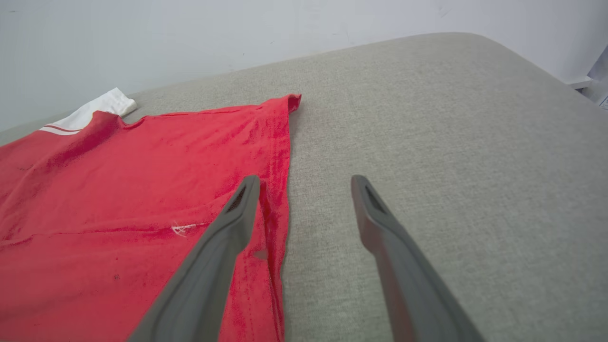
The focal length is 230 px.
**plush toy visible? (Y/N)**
N

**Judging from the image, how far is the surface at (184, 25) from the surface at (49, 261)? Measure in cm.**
about 47.2 centimetres

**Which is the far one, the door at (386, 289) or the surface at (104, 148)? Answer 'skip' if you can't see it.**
skip

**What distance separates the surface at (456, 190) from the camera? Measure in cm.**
about 16.8 centimetres

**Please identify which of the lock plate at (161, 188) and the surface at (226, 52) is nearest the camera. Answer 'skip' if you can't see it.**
skip

